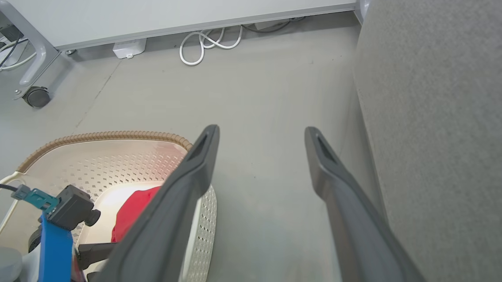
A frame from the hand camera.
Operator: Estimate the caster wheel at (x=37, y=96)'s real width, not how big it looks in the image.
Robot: 6.6 cm
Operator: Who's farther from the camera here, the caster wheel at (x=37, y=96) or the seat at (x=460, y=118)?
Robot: the caster wheel
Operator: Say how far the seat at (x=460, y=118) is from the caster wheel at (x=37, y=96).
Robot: 92.1 cm
